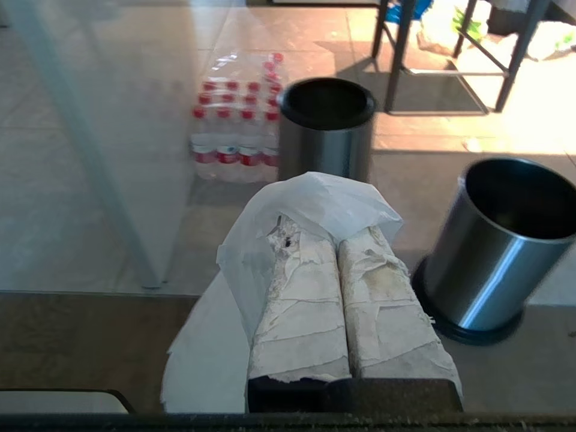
Work out how far the point at column 541, row 373 is from the camera's viewpoint. In mm, please. Number only. 751
What is the distance between the camera and the point at column 430, row 30 in mm? Number only. 1780
Camera-wise, the point at column 214, row 224 or the point at column 473, row 128, which is closer? point at column 214, row 224
whether the point at column 38, row 340 is farther from the viewer than the point at column 481, row 239
(Y/N) Y
how far away is the point at column 495, row 124 from the camera in this shot
In mm, please. Number only. 1343
how far the point at column 541, row 373 from the point at column 38, row 340
In mm, please. Number only. 1022
Measure how far the point at column 430, row 30 and the point at column 481, row 239 are from each other. In mm, please. Number only. 1500
